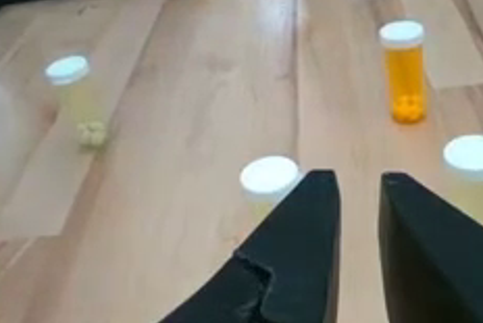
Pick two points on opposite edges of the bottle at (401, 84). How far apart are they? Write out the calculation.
Physical size ≈ 6.5 cm
Opposite edges: (401, 21), (401, 121)
Apparent size = 121 − 21 = 100 px
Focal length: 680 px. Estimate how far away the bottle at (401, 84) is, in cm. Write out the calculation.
Depth = focal length × physical size ÷ apparent size = 680 × 6.5 ÷ 100 = 44.2 cm
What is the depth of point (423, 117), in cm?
43.4
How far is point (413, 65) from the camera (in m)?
0.41
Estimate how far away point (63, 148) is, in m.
0.46
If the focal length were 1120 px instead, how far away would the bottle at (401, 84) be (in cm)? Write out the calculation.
Depth = focal length × physical size ÷ apparent size = 1120 × 6.5 ÷ 100 = 72.8 cm
